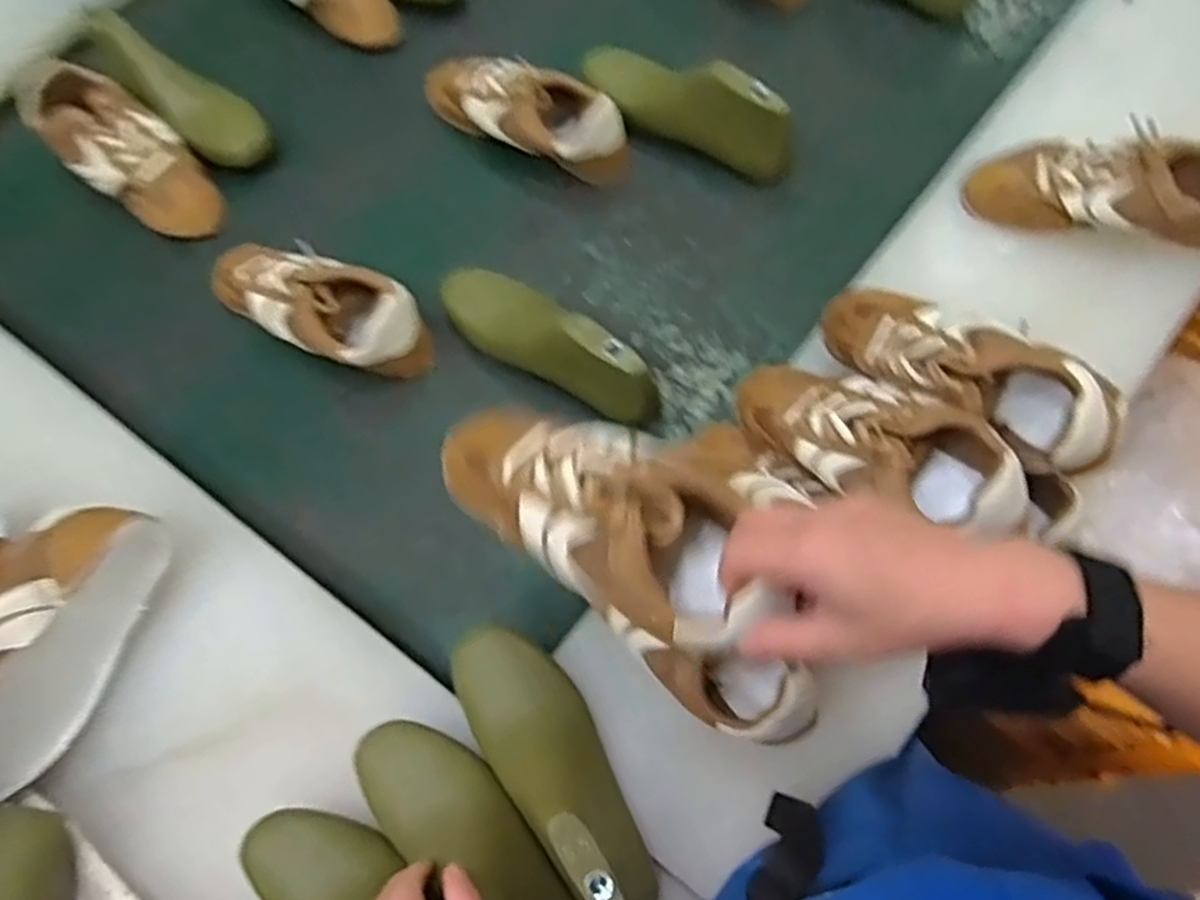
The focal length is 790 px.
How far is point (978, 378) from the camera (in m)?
0.536
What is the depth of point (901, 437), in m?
0.521
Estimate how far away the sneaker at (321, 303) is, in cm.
71.8
